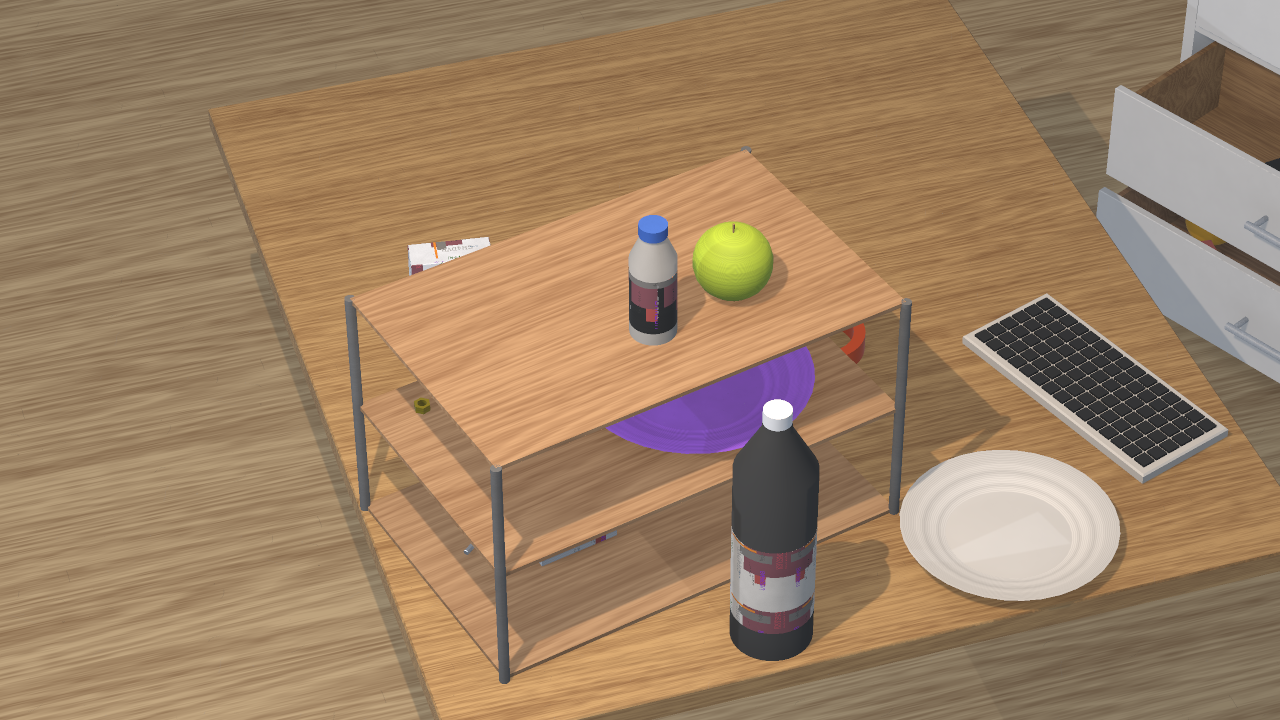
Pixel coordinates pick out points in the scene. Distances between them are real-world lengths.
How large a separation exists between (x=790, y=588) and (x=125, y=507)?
154.5 centimetres

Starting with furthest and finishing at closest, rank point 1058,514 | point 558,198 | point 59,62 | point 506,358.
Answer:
point 59,62
point 558,198
point 1058,514
point 506,358

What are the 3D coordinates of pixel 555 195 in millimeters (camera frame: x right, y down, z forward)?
(-103, -200, 4189)

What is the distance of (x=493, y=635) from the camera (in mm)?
3610

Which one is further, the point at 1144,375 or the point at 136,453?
the point at 136,453

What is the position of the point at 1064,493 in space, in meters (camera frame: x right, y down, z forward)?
(0.465, 0.146, 3.766)

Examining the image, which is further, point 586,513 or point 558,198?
point 558,198

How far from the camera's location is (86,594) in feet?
15.31

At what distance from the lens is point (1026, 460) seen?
3796mm

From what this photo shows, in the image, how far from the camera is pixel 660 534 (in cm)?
372.6

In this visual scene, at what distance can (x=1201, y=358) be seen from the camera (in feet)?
16.51

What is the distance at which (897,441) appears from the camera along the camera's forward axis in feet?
12.09

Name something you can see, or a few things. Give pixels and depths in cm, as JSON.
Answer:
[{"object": "keyboard", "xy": [1095, 388], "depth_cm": 388.8}]

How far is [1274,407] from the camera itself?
16.241ft

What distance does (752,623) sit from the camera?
3559 millimetres

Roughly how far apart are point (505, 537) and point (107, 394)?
1.60 metres

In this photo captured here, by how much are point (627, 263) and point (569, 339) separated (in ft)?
0.45

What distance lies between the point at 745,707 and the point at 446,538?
89.3 cm
